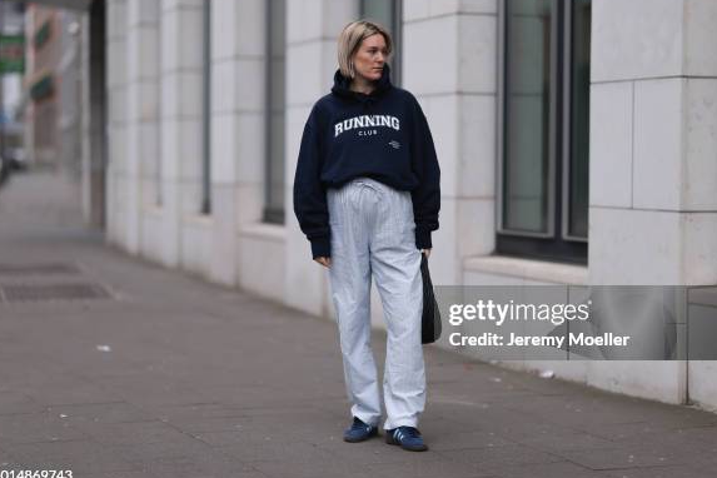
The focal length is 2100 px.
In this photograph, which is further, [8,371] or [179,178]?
[179,178]

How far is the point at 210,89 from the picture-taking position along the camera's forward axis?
23.1 metres

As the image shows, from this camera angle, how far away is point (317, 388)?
39.4ft

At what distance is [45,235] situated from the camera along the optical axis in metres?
34.3

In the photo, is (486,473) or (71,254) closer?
(486,473)

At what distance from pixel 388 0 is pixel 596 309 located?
5402 mm

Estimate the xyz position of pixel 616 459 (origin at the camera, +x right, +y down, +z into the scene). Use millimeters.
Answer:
(1123, 962, 9133)

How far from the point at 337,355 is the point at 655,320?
336 cm

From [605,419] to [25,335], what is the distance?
6.20 metres

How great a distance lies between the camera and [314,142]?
9.49 metres

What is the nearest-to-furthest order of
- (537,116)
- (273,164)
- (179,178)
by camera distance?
(537,116), (273,164), (179,178)

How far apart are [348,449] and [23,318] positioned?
8.20 meters

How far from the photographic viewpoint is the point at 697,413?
34.8ft

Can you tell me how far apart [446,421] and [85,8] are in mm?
27844

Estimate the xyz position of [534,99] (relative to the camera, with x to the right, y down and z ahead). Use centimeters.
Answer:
(116, -92, 1381)

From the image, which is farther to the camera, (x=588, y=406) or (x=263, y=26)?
(x=263, y=26)

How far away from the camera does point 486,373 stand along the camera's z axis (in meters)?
12.9

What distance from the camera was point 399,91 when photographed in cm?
956

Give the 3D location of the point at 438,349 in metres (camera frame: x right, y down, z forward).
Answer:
(0.55, 0.76, 14.37)

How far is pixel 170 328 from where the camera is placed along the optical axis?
53.4 ft

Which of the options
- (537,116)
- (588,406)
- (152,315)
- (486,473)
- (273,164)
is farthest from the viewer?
(273,164)

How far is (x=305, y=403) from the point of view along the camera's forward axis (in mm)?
11264

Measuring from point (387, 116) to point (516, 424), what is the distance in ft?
6.04
